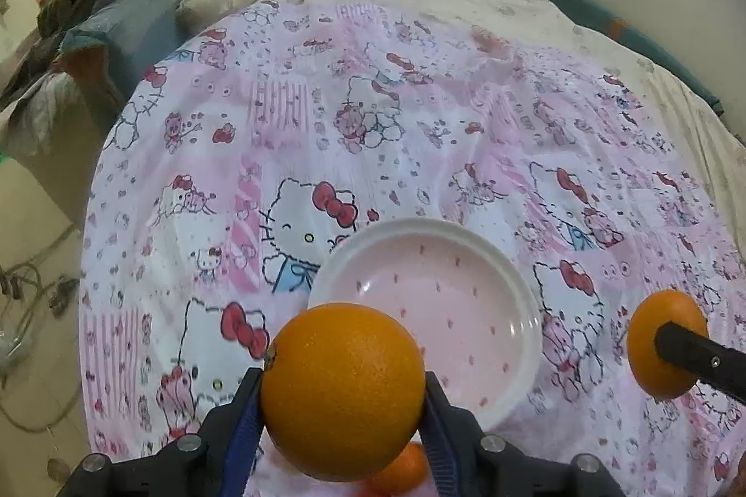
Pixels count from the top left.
Measure the width of the orange near 344,377 from the image. Roughly is fine. Tell me briefly.
=> I'd estimate 51 mm.
Could you figure out which of the cartoon-print cloth and the orange near 344,377 is farther away? Tell me briefly.
=> The cartoon-print cloth is deeper.
